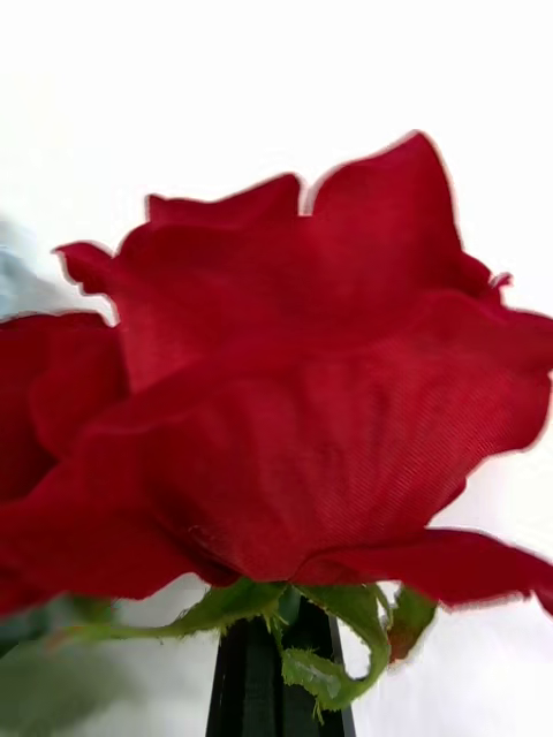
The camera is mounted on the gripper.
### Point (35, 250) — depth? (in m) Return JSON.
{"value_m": 0.169}

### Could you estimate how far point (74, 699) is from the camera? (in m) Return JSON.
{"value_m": 0.147}

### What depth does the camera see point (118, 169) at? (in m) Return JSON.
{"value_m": 0.165}

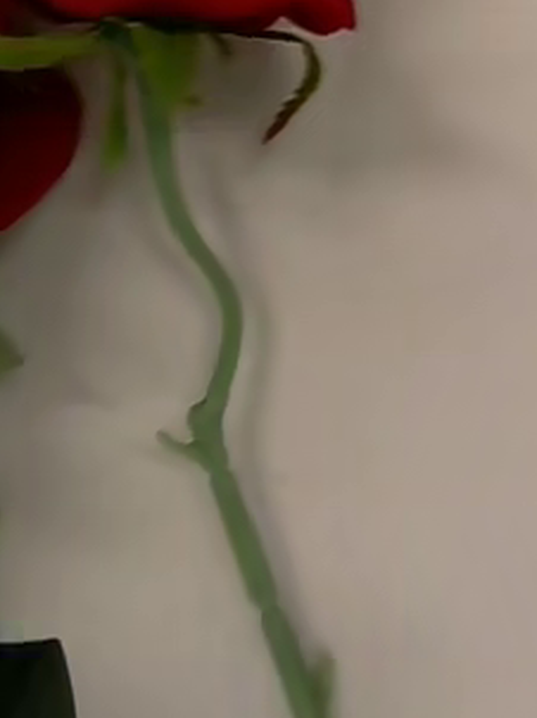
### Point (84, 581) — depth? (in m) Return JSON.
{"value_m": 0.223}

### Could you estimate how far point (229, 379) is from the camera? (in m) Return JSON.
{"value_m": 0.206}

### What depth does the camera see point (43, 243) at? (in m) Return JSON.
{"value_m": 0.220}

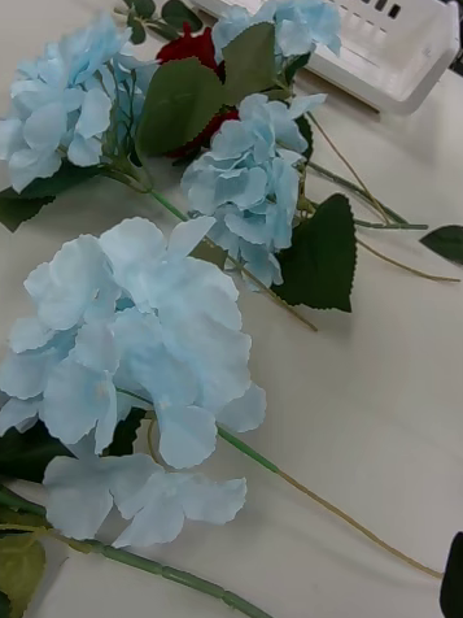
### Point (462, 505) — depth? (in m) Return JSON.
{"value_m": 0.345}

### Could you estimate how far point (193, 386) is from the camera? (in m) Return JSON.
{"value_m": 0.196}

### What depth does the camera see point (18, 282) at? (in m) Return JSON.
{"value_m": 0.319}

